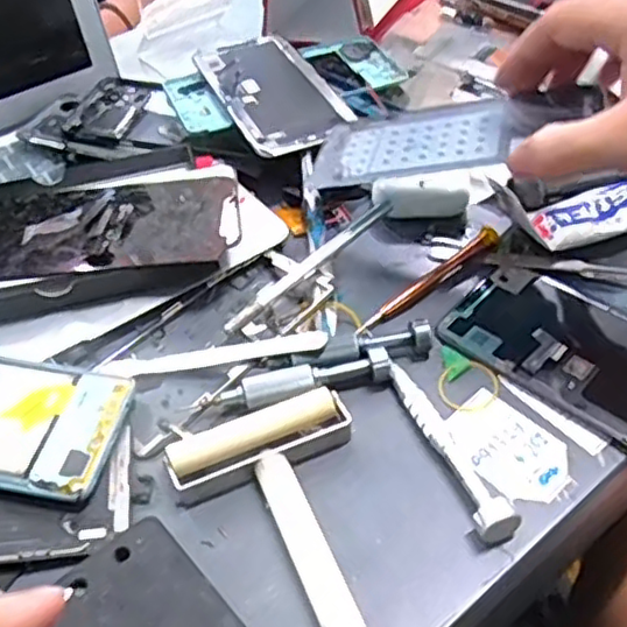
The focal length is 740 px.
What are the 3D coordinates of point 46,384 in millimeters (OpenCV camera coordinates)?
(-131, 35, 360)

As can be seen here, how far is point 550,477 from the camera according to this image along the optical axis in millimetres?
331

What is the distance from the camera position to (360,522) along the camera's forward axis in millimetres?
321

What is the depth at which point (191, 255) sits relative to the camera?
39.8 centimetres

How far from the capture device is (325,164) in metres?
0.42

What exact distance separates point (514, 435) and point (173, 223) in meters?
0.21

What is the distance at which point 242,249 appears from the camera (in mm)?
445

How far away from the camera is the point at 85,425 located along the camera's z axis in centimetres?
34.3

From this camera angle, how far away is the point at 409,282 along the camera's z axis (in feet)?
1.41

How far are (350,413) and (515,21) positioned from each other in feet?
1.21

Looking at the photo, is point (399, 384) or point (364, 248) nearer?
point (399, 384)

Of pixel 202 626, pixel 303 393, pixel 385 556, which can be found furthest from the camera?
pixel 303 393

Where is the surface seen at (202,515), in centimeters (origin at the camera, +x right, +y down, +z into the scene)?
(-5.0, 9.0, 32.8)

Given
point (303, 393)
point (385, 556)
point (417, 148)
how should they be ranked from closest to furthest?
point (385, 556) → point (303, 393) → point (417, 148)

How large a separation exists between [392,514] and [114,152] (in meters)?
0.30

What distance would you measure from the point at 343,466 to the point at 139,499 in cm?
9.4

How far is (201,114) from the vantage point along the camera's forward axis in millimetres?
500

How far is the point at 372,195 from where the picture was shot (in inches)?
17.90

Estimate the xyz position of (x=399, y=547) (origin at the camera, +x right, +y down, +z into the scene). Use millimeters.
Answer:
(36, 99, 313)

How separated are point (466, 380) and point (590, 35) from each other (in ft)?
0.55

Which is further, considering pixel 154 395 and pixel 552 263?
pixel 552 263

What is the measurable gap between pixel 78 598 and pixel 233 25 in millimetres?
505

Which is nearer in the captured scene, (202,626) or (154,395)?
(202,626)
